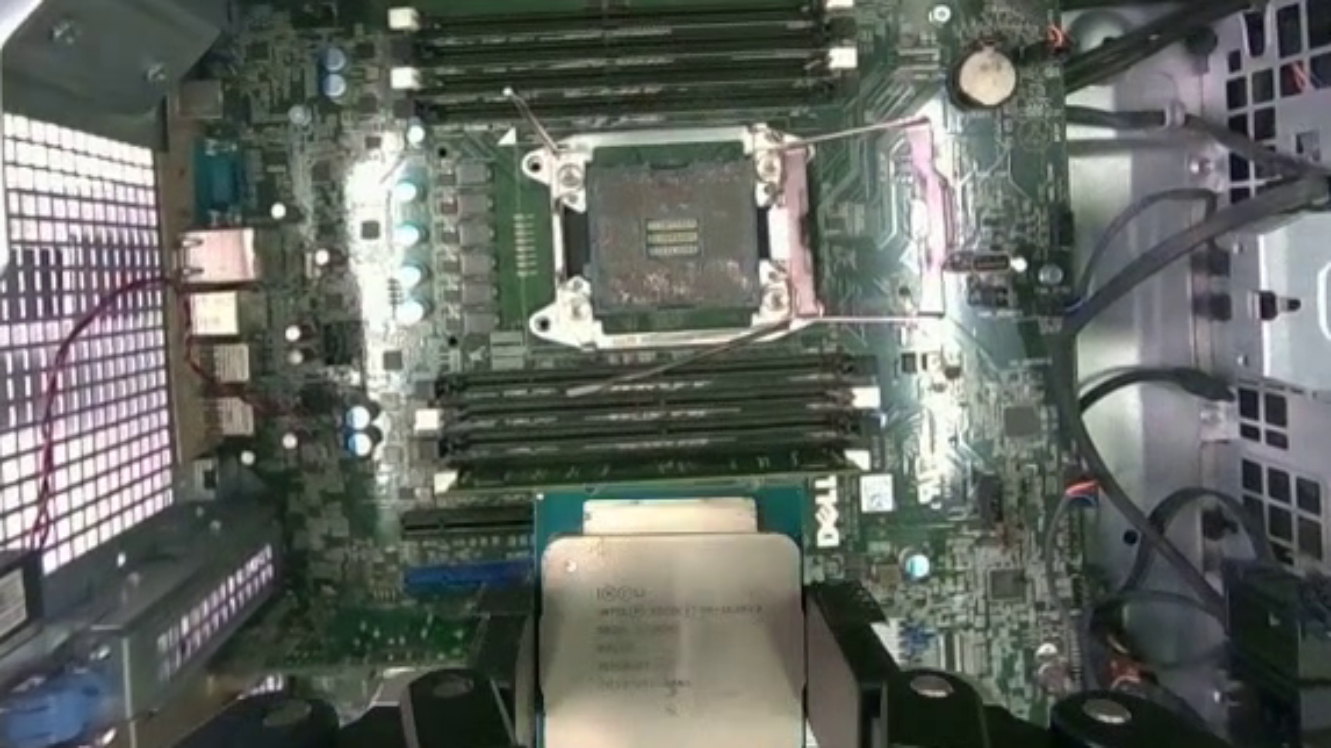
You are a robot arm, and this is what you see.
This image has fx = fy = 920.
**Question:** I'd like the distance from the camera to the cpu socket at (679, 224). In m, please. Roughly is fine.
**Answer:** From the lens, the cpu socket at (679, 224) is about 0.32 m away.

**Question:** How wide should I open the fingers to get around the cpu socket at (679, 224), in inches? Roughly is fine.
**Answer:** A grasp on the cpu socket at (679, 224) requires a jaw opening of about 3 in.

